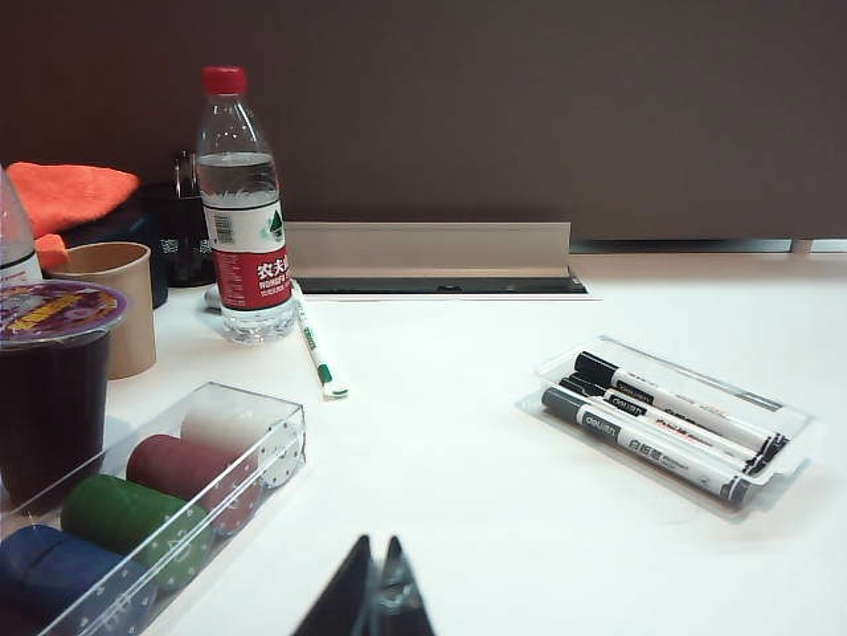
Q1. If the packaging box near (793, 427) were slid straight up to the top edge of the photo, would it still be in the right half?
a. yes
b. no
A1. a.

Q2. Suppose the bottle near (245, 213) gets nudged to the left in the picture; would it end up more centred?
a. no
b. yes
A2. a.

